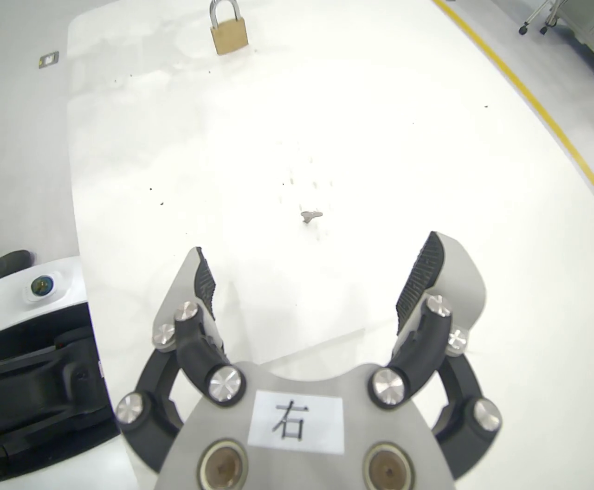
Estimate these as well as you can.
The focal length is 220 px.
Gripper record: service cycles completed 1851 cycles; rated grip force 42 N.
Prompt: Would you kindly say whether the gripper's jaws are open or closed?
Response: The gripper's jaws are open.

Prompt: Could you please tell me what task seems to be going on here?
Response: The gripper seems to be getting ready to pick up the small object lying on the white table.

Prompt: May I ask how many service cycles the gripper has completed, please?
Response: 1851 cycles

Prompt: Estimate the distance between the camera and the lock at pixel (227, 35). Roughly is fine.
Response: 284 mm

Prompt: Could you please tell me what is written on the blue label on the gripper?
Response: The label is white, and it reads 右.

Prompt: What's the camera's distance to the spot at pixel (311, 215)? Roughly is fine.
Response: 226 mm

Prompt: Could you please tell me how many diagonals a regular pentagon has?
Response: Five diagonals

